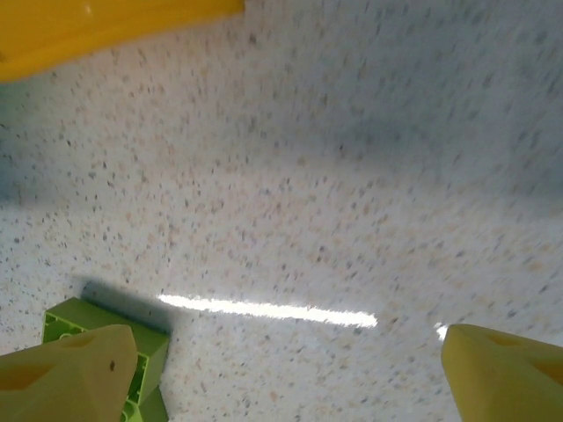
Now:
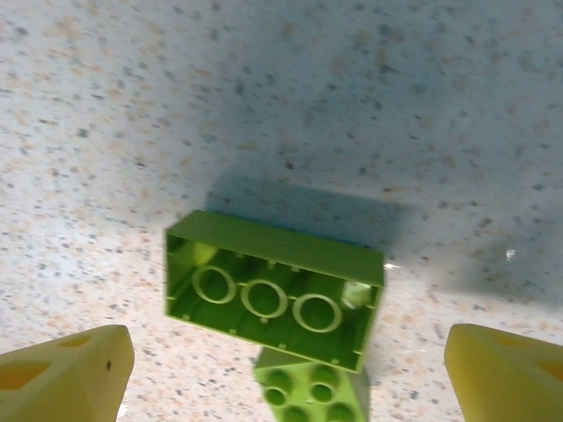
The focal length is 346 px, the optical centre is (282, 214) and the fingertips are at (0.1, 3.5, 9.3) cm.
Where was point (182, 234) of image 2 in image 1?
[55, 314]
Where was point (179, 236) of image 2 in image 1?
[55, 315]
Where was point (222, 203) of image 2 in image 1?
[91, 293]
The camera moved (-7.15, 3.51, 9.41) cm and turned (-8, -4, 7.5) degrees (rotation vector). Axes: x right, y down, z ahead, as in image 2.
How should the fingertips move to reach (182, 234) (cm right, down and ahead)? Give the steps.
Match in image 1: (55, 314)
Lens distortion: small
Without the rotation = (55, 314) rotated by (8, 4, -7.5) degrees = (106, 285)
Parallax in x = 106 - 182 = -76 px
Pixels from centre = 106 - 282 = -176 px
Depth = (focal length · move right - pixels from centre · move ahead) / parallax = (346 · (-7.15) - (-176) · 9.41) / (-76) = (-2473.9 - (-1656.16)) / (-76) = -817.74 / (-76) = 10.8 cm
Right of the camera = (x - centre x) · depth / focal length = (182 - 282) · 10.8 / 346 = -3.1 cm
Down from the camera = (y - centre y) · depth / focal length = (234 - 214) · 10.8 / 346 = 0.6 cm
Offset = (right, down, depth) - fingertips = (-3.1, 0.6, 10.8) - (0.1, 3.5, 9.3) = (-3.2, -2.9, 1.5) cm
Between the fingers? no
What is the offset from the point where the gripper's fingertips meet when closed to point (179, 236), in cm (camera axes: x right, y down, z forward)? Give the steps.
Match in image 1: (55, 315)
Lens distortion: too large to triangulate
Depth by eye ≈ 9.9 cm
Right of the camera = (x - centre x) · depth / focal length = (179 - 282) · 9.9 / 346 = -2.9 cm
Down from the camera = (y - centre y) · depth / focal length = (236 - 214) · 9.9 / 346 = 0.6 cm
Offset = (right, down, depth) - fingertips = (-2.9, 0.6, 9.9) - (0.1, 3.5, 9.3) = (-3.0, -2.9, 0.6) cm
Between the fingers? no
